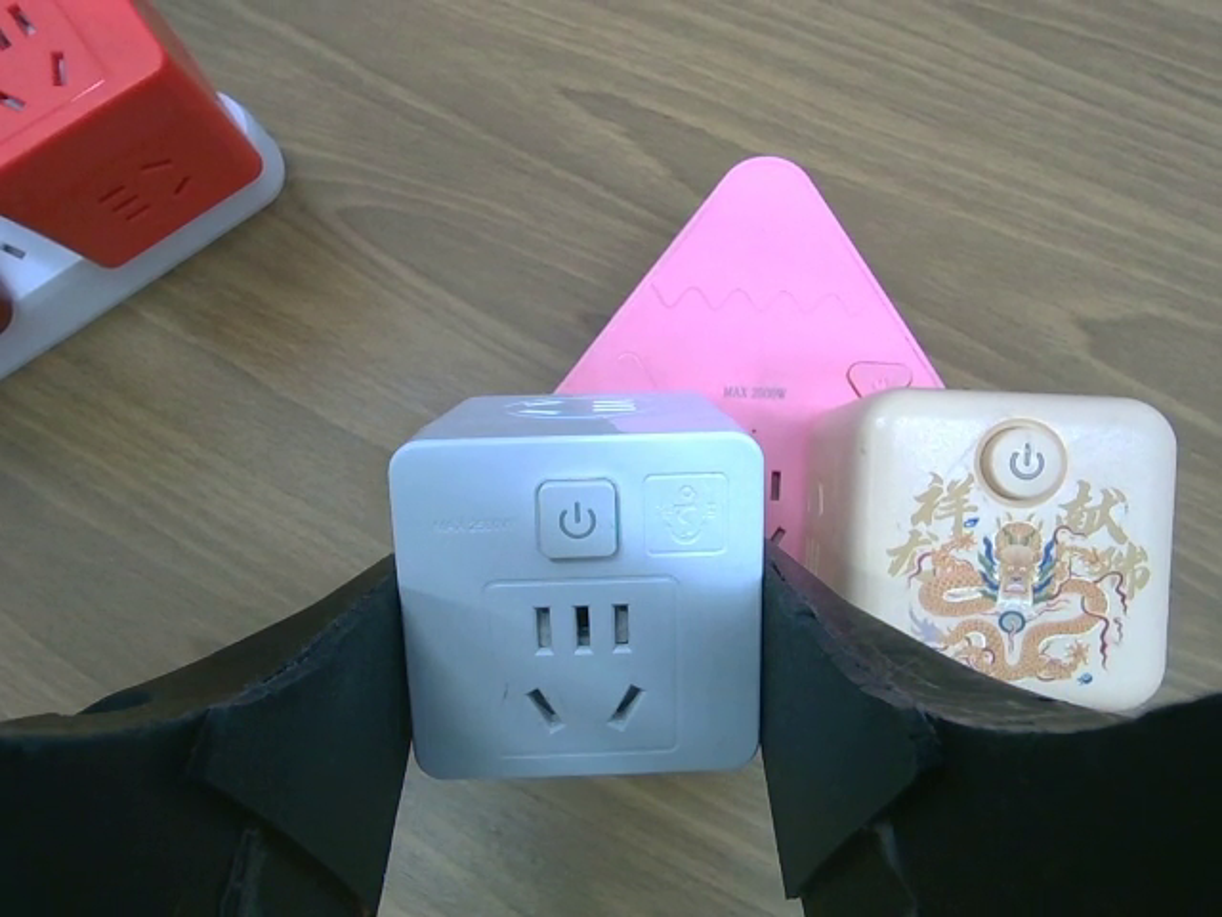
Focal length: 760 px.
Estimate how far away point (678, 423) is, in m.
0.128
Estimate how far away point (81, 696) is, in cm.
22.5
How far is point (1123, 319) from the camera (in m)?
0.233
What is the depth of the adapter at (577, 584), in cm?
12.0
